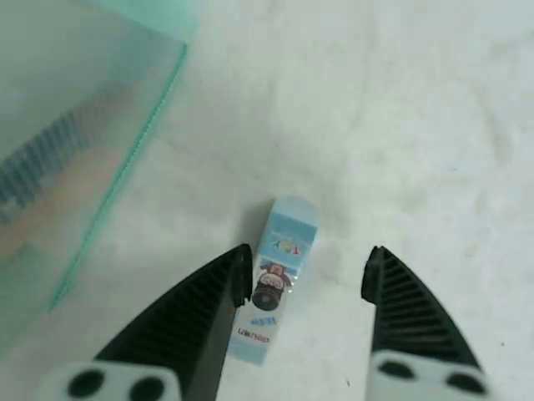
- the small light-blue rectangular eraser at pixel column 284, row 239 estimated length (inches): 2.6
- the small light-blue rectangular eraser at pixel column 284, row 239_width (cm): 1.5
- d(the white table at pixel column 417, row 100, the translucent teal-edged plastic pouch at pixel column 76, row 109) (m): 0.125
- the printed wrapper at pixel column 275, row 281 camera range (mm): 132
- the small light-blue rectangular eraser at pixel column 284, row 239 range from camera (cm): 13.4
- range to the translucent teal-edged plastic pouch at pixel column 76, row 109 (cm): 14.0
